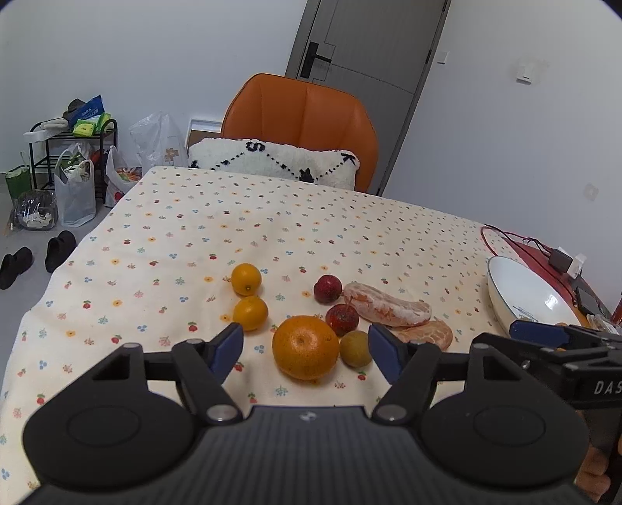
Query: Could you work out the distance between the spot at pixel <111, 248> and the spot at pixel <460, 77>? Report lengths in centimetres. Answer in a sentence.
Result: The distance is about 178.5cm.
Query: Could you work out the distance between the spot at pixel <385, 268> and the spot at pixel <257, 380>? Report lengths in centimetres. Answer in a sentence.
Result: The distance is about 19.9cm.
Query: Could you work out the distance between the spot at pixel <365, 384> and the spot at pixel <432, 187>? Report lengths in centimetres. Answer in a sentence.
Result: The distance is about 157.9cm.
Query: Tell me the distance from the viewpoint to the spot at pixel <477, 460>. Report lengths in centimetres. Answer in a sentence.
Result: It's about 3.8cm away.
